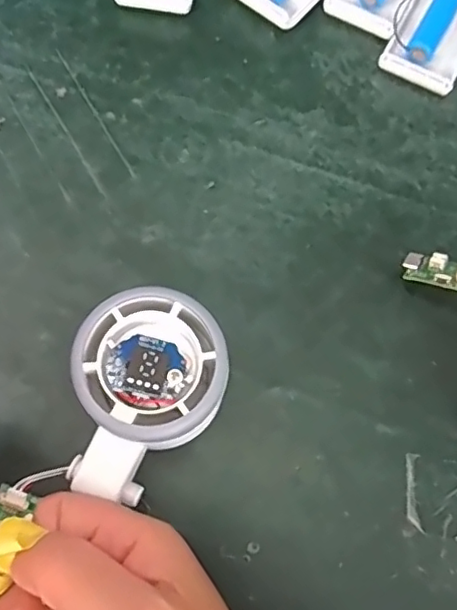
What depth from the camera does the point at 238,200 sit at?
0.302 m

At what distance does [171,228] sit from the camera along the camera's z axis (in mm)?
296

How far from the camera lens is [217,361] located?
0.736 ft

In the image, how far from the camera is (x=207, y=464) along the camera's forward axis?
261 mm

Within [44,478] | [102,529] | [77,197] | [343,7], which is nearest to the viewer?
[102,529]

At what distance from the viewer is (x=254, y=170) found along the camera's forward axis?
1.002ft

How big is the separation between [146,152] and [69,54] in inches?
2.73

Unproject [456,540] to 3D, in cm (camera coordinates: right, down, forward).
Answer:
(9.9, 10.3, 25.7)

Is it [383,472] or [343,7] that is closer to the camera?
[383,472]

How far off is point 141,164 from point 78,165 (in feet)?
0.102

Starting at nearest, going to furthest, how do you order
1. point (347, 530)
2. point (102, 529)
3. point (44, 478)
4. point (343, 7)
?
1. point (102, 529)
2. point (44, 478)
3. point (347, 530)
4. point (343, 7)

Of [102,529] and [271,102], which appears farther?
[271,102]

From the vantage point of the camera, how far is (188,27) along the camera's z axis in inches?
12.91

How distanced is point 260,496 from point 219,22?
0.805 feet

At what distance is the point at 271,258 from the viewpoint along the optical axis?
0.293 metres

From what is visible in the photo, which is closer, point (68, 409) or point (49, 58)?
point (68, 409)

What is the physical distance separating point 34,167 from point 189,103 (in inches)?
3.36

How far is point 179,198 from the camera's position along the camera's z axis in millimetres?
301

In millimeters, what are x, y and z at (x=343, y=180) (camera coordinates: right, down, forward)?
(57, -62, 305)

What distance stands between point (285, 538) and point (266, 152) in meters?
0.186

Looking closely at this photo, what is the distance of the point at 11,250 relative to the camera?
28.8cm

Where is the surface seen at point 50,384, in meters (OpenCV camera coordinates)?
(-0.082, 0.037, 0.272)

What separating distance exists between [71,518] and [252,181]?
0.180 metres
